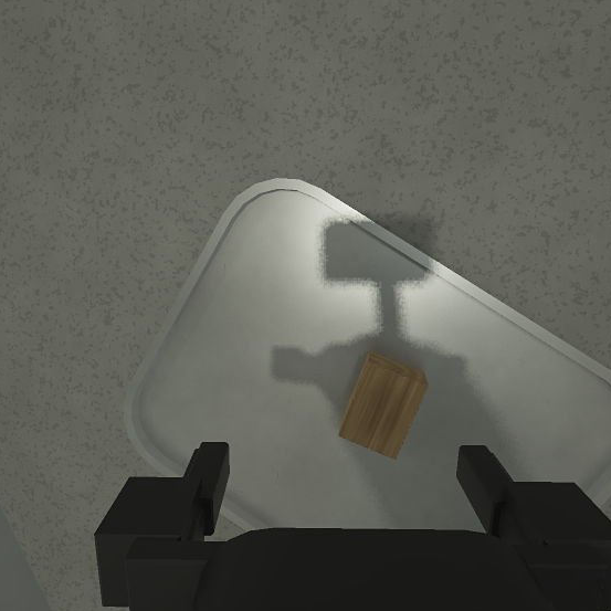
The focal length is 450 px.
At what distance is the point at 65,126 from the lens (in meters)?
0.304

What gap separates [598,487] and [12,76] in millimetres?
464

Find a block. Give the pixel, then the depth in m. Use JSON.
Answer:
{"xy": [382, 404], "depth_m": 0.267}

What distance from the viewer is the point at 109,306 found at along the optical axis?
320 mm

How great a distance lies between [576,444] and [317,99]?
10.48 inches

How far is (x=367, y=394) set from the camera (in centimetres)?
26.7

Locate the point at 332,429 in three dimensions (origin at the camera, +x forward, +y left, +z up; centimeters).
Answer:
(30.3, -1.8, -8.4)

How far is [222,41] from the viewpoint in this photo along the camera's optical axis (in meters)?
0.279

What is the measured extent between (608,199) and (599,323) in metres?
0.072

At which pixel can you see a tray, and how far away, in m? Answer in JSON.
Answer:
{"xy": [304, 354], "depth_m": 0.298}

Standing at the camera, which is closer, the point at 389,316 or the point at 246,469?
the point at 389,316

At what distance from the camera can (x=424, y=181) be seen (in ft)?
0.894

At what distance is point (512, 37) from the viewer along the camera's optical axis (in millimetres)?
253

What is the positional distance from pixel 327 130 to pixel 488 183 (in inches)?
4.02

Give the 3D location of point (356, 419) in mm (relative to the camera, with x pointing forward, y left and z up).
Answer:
(271, -31, -69)

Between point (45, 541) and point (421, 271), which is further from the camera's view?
point (45, 541)

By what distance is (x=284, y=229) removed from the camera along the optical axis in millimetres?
288

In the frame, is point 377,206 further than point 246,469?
No

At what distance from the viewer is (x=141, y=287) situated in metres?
0.313
